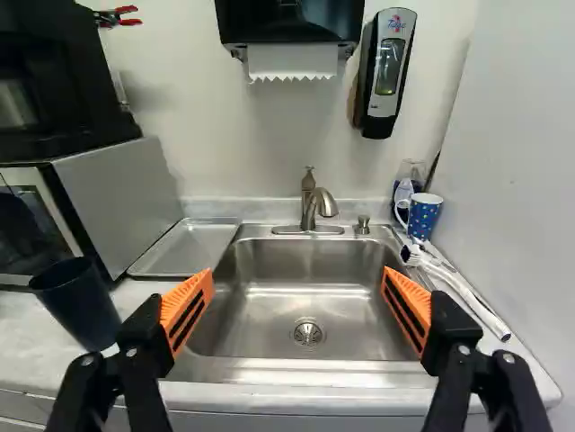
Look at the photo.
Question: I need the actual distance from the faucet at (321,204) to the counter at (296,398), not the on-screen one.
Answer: It comes to 382 millimeters.

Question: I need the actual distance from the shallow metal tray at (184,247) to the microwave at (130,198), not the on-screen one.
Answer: It comes to 206 millimeters.

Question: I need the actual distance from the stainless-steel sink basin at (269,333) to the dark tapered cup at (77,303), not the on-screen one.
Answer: It comes to 468 millimeters.

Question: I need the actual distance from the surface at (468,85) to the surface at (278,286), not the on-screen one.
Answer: It comes to 826 millimeters.

